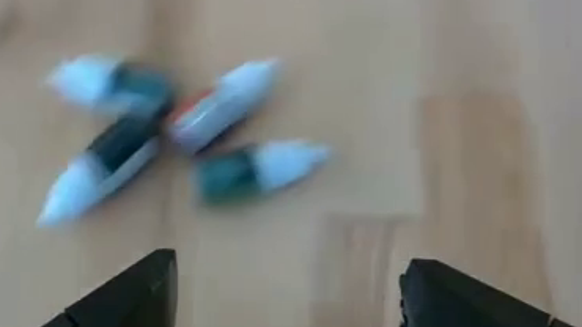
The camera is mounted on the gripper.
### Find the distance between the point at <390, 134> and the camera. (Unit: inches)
About 8.3 inches.

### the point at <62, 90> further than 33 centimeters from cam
no

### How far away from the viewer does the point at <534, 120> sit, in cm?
Looks like 21.6 centimeters.

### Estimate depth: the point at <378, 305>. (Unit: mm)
Approximately 188 millimeters.

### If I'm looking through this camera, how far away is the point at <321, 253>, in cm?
The depth is 19.3 centimeters.

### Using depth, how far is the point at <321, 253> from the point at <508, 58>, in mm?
Best guess: 117 millimeters.

